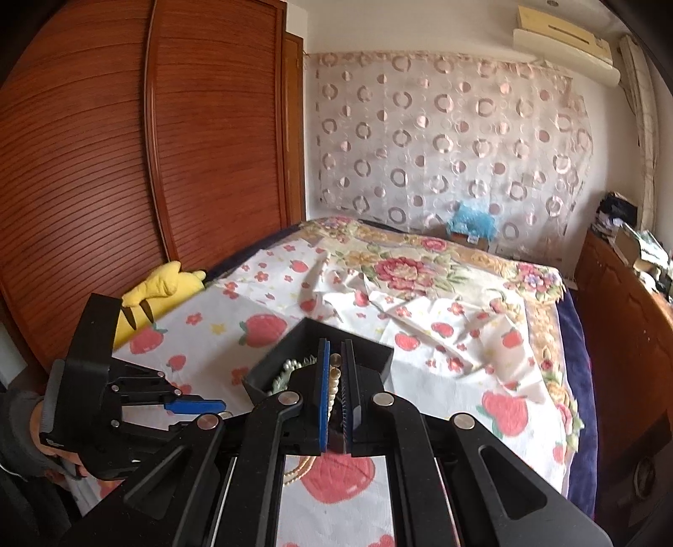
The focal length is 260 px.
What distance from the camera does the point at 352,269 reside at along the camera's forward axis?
106.9 centimetres

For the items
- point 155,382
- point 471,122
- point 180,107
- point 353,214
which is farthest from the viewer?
point 353,214

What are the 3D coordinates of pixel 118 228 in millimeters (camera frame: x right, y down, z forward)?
(-747, -190, 643)

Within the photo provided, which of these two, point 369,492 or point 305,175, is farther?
point 305,175

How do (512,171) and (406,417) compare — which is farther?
(512,171)

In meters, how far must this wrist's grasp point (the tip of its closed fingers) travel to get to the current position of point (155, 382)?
0.18

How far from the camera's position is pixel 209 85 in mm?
709

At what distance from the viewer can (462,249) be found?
1217mm

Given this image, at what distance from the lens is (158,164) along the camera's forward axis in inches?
26.55

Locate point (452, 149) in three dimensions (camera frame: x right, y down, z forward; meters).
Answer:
(0.854, -0.976, 1.564)

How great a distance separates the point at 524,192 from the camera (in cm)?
141.3

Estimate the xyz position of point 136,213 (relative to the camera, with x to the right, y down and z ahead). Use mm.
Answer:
(-706, -249, 692)

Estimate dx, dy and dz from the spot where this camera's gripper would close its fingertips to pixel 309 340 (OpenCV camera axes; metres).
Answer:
(-0.036, 0.040, 0.214)

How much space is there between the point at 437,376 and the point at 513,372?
393 millimetres

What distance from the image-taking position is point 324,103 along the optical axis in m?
1.81

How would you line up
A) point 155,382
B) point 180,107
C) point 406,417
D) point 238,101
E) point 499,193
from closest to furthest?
1. point 406,417
2. point 155,382
3. point 180,107
4. point 238,101
5. point 499,193

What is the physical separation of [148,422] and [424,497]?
0.36m

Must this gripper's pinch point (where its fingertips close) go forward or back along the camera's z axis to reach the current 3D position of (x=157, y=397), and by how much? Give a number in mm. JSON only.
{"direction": "forward", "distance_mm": 46}

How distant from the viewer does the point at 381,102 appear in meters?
1.62

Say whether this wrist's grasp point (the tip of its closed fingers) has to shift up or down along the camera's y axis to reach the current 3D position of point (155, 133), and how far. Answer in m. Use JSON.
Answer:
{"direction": "up", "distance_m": 0.552}

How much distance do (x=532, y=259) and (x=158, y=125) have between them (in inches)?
92.01

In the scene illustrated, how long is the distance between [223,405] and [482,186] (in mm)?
2010

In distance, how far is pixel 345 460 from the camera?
22.5 centimetres

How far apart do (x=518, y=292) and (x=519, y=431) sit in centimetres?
92.9

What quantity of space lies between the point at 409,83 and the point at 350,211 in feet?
4.02

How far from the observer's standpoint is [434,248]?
1.24 meters

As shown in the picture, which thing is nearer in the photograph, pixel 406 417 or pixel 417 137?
pixel 406 417
